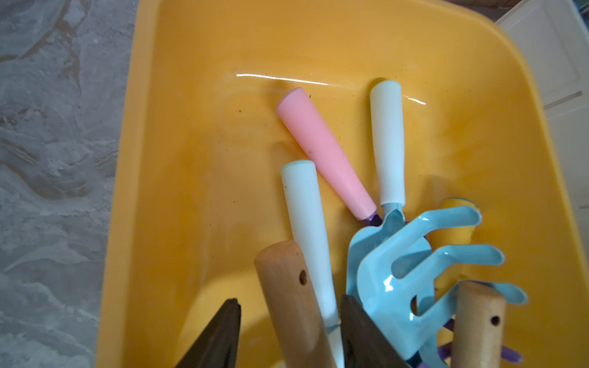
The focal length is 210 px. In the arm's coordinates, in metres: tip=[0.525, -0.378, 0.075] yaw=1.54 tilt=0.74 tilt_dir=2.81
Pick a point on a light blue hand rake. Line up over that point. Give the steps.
Light blue hand rake: pixel (413, 274)
Going straight down, the gripper lands at: (271, 284)
Gap right in the picture: about 0.087 m
Gap up in the picture: about 0.007 m
Picture right, in the arm's axes = (cos(yaw), sin(yaw)) = (cos(1.54), sin(1.54)) = (0.031, 1.000)
Picture up, in the arm's axes = (-sin(yaw), cos(yaw)) = (-1.000, 0.031)
Move = gap right * picture right + gap up * picture up = 0.087 * (0.031, 1.000) + 0.007 * (-1.000, 0.031) = (-0.004, 0.087) m
Target = tip + move = (0.525, -0.378) + (-0.004, 0.087) = (0.521, -0.291) m
Length of the move = sqrt((-0.004)^2 + 0.087^2) = 0.087 m
Already lined up (within 0.02 m)? 0.087 >= 0.02, so no
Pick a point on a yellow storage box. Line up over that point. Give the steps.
Yellow storage box: pixel (223, 159)
Going straight down, the gripper lands at: (271, 284)
Gap right in the picture: about -0.036 m
Gap up in the picture: about 0.078 m
Picture right, in the arm's axes = (cos(yaw), sin(yaw)) = (cos(1.54), sin(1.54)) = (0.031, 1.000)
Picture up, in the arm's axes = (-sin(yaw), cos(yaw)) = (-1.000, 0.031)
Move = gap right * picture right + gap up * picture up = -0.036 * (0.031, 1.000) + 0.078 * (-1.000, 0.031) = (-0.079, -0.034) m
Target = tip + move = (0.525, -0.378) + (-0.079, -0.034) = (0.446, -0.412) m
Length of the move = sqrt((-0.079)^2 + (-0.034)^2) = 0.086 m
Already lined up (within 0.02 m)? 0.086 >= 0.02, so no
